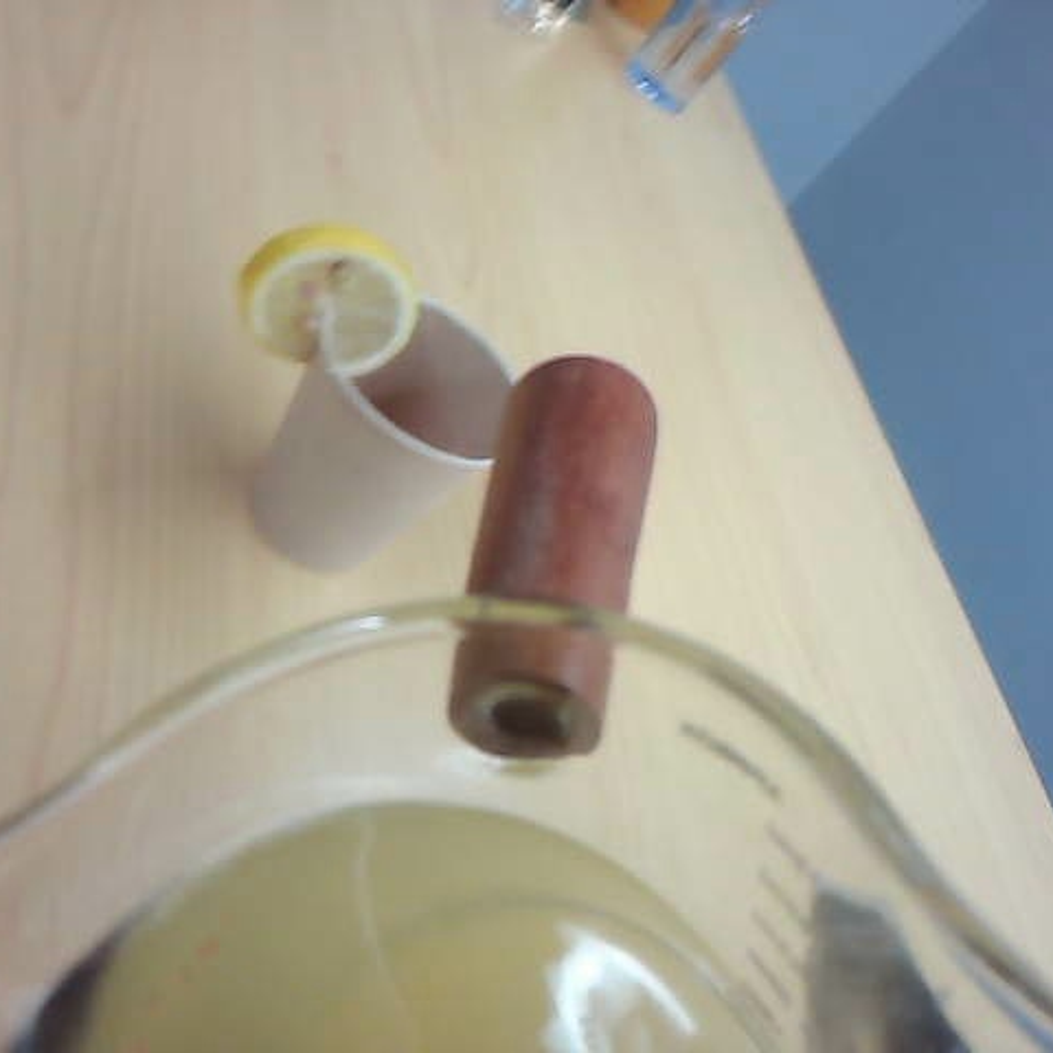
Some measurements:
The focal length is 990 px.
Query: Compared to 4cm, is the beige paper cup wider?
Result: yes
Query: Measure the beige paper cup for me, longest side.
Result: About 10.8cm.
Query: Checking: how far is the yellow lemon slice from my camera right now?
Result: Roughly 31.9cm.
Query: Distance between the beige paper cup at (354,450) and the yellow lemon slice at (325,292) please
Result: My estimate is 5.1cm.
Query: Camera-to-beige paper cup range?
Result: 32.3cm or so.
